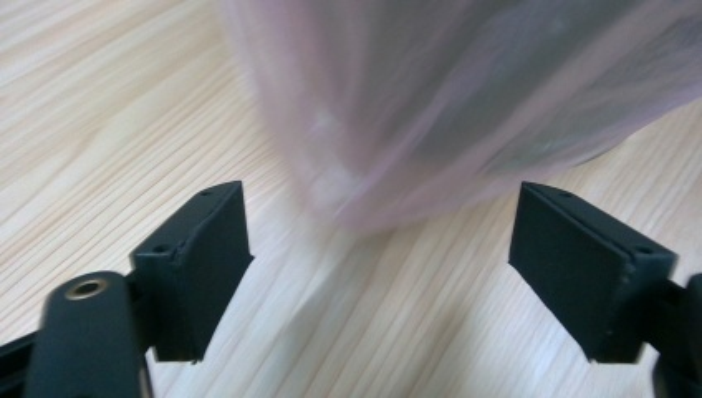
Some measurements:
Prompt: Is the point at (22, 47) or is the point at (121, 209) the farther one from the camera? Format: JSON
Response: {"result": "point at (22, 47)"}

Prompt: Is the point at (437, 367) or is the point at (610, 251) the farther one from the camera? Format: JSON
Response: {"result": "point at (437, 367)"}

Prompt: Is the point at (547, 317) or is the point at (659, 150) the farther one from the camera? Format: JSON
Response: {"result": "point at (659, 150)"}

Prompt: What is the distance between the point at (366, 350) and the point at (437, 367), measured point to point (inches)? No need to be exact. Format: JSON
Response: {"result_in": 1}

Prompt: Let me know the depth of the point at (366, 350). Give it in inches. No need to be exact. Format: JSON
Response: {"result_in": 5}

